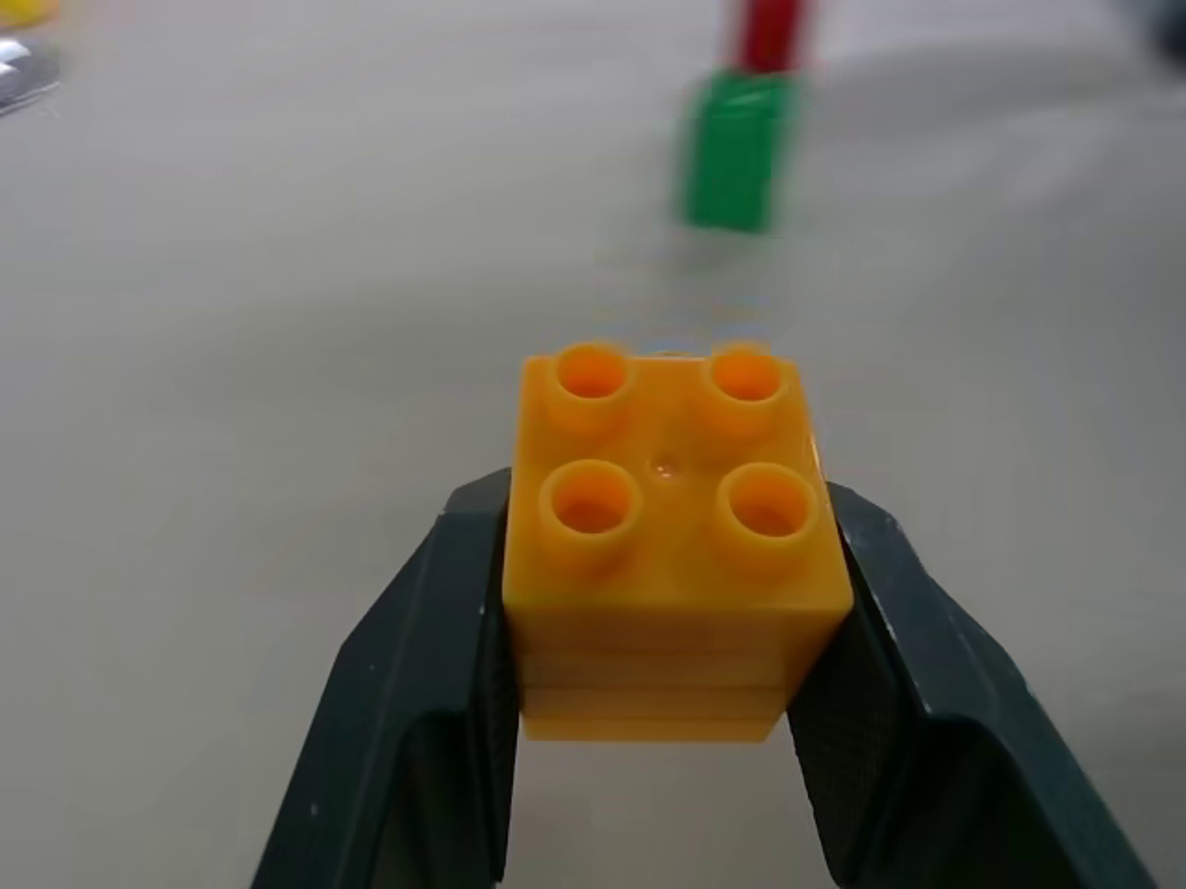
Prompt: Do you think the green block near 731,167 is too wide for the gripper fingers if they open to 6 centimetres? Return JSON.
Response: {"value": false}

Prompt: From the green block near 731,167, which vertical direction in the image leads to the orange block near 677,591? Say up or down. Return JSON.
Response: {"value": "down"}

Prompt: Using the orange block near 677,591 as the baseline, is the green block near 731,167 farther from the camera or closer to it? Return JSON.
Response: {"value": "farther"}

